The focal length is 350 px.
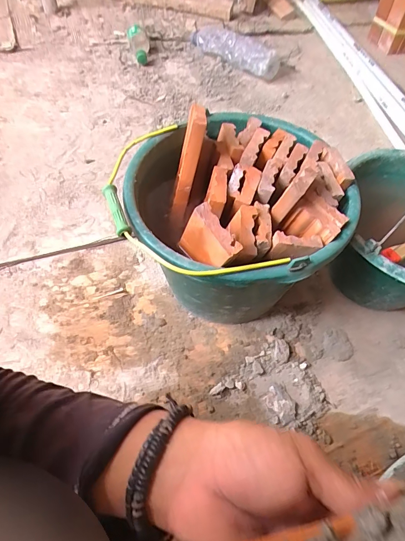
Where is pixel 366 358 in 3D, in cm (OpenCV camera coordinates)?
(27.0, 14.4, 56.9)

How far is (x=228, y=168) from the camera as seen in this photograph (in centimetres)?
45.1

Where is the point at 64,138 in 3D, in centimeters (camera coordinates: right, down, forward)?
(-31.0, -29.6, 77.9)

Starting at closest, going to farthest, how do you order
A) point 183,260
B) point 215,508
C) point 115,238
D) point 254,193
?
point 215,508, point 183,260, point 254,193, point 115,238

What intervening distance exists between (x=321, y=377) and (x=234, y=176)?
340 mm

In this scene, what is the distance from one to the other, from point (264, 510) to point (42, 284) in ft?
1.732

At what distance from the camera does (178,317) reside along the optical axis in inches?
22.88

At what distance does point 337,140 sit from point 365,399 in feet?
2.026

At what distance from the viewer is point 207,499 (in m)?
0.180

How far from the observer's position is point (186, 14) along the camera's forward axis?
1.244 metres

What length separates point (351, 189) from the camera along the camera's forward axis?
17.82 inches

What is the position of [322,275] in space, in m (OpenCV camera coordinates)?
(0.224, 0.009, 0.645)

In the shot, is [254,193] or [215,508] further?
[254,193]

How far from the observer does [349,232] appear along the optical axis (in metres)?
0.412

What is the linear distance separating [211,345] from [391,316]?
0.324 meters

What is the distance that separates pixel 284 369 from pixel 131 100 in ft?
2.517

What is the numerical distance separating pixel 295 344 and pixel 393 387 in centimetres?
16.2

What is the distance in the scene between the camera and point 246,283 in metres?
0.381

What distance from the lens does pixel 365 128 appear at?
90.9 centimetres

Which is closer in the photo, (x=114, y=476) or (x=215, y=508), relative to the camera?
(x=215, y=508)

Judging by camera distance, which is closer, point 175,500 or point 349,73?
point 175,500

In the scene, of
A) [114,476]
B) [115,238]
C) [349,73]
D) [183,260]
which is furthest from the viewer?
[349,73]

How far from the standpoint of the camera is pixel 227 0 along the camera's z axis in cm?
135.0
